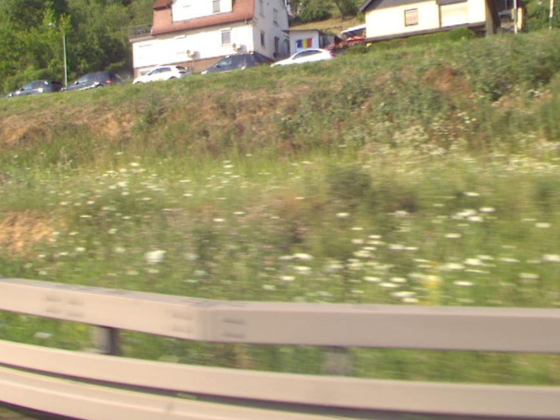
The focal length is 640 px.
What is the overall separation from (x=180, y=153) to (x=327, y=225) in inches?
708

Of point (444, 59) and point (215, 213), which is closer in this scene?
point (215, 213)

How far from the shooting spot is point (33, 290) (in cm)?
899

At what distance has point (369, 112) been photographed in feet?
80.6

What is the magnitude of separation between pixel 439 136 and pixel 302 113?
7.06 metres

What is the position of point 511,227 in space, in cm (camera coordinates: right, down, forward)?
(263, 18, 734)

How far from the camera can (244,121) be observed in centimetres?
2723

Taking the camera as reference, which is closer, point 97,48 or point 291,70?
point 291,70

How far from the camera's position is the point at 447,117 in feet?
67.2

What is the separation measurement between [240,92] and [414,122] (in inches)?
474

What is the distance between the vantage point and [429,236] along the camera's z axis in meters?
7.96

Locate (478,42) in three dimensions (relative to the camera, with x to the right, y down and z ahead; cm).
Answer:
(907, -736, 2903)

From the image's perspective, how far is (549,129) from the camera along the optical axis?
1835 cm

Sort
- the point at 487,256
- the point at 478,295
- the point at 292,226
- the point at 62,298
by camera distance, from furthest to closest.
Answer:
the point at 292,226 > the point at 62,298 > the point at 487,256 > the point at 478,295

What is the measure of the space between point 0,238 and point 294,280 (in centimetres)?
774

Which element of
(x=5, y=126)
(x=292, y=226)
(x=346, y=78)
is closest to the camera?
(x=292, y=226)

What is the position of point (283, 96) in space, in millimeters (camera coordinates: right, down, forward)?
(151, -4984, 28733)

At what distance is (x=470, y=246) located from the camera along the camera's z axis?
23.6ft

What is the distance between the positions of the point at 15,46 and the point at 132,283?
2882 inches

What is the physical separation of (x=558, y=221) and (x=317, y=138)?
15534 mm

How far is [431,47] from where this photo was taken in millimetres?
30065

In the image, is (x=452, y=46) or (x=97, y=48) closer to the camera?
(x=452, y=46)

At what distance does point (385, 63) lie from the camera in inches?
1154
